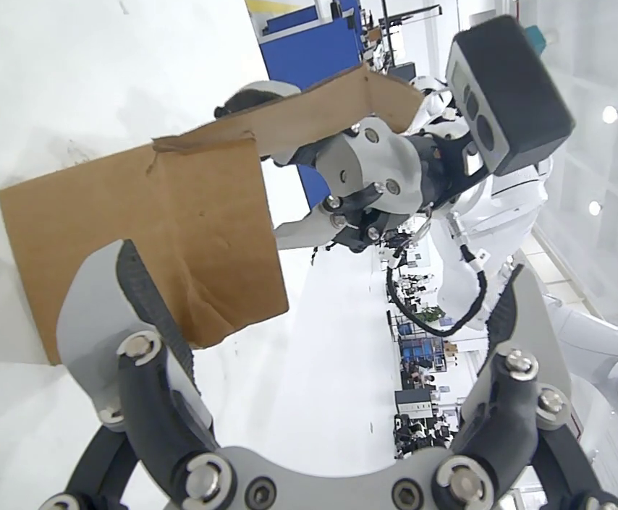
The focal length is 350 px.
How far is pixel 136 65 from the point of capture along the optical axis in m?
0.246

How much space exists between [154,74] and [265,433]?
33.1 cm

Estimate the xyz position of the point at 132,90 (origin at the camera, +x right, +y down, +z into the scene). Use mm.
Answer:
(-120, -112, 238)

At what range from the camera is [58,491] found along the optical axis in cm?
15.0

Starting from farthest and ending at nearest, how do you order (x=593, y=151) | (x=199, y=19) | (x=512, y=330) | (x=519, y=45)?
(x=593, y=151) → (x=199, y=19) → (x=519, y=45) → (x=512, y=330)

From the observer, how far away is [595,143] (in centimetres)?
598.7

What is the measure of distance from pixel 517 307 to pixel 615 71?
26.787ft

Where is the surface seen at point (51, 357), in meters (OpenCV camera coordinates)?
(-0.116, 0.046, 0.158)

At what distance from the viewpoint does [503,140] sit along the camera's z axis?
14.5cm

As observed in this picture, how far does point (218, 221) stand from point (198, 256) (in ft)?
0.062

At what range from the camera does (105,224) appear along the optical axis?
0.155 metres

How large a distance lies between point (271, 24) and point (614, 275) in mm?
8052

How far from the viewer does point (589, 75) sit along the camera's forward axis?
5.811 metres

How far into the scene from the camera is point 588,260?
683.2 cm

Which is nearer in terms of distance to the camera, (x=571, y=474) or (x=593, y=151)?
(x=571, y=474)

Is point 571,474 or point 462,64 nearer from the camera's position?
point 571,474

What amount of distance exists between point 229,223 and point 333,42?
939 mm

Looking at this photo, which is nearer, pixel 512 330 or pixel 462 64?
pixel 512 330

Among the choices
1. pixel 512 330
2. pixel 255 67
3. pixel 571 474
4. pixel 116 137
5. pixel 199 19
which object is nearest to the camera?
pixel 571 474

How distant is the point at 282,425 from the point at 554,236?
28.243 ft

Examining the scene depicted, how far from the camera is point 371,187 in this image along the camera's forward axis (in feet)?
0.675

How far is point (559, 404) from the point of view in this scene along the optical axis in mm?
74

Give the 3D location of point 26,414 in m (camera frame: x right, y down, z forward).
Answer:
(-0.118, 0.066, 0.144)
